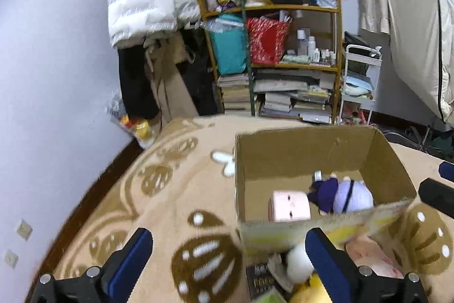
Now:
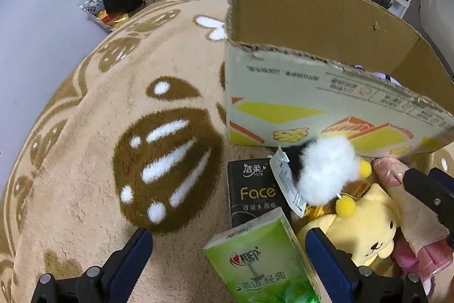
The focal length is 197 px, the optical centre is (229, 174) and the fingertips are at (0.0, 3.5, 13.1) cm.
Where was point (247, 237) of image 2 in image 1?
out of view
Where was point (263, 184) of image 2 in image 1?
[266, 276]
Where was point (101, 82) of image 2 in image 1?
[151, 209]
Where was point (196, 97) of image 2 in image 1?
[222, 225]
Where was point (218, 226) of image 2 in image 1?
[242, 301]
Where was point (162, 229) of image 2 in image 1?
out of view
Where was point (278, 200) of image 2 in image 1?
[275, 285]
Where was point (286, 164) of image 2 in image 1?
[279, 264]
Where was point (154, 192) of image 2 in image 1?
[201, 286]
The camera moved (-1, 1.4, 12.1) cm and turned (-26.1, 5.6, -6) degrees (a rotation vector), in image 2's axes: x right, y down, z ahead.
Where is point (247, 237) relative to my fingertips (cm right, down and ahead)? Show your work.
Match in image 1: out of view, so can't triangulate
Estimated depth: about 10.4 cm
Right of the camera = (x - centre x) * depth / focal length = (247 - 229) * 10.4 / 197 = 1.0 cm
Down from the camera = (y - centre y) * depth / focal length = (237 - 174) * 10.4 / 197 = 3.3 cm
From the fingertips = (right, down, depth) - fingertips = (1.0, 3.3, 10.4) - (0.0, 3.5, 13.1) = (1.0, -0.2, -2.7) cm
Between the fingers? maybe
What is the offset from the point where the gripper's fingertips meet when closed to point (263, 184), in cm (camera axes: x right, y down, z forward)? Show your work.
Match in image 1: (266, 276)
Lens distortion: too large to triangulate
Estimated depth: about 14.6 cm
Right of the camera = (x - centre x) * depth / focal length = (263 - 229) * 14.6 / 197 = 2.5 cm
Down from the camera = (y - centre y) * depth / focal length = (184 - 174) * 14.6 / 197 = 0.7 cm
From the fingertips = (right, down, depth) - fingertips = (2.5, 0.7, 14.6) - (0.0, 3.5, 13.1) = (2.5, -2.8, 1.5) cm
Between the fingers? no
